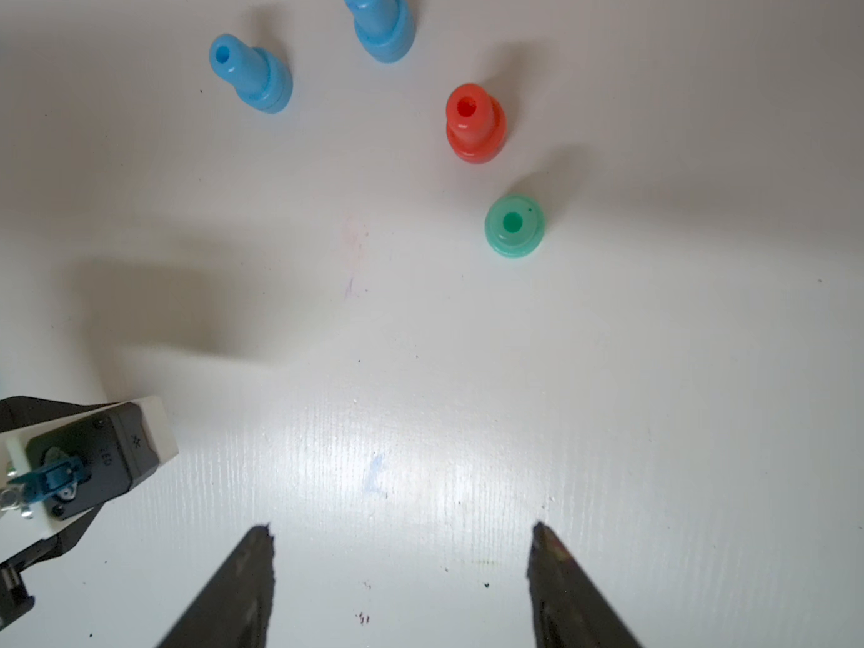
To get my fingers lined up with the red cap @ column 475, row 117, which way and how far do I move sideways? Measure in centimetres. Right 3cm.
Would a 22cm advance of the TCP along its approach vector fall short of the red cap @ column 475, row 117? No.
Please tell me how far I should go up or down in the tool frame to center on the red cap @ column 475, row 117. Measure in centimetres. Up 8cm.
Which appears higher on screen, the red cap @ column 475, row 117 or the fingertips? The red cap @ column 475, row 117.
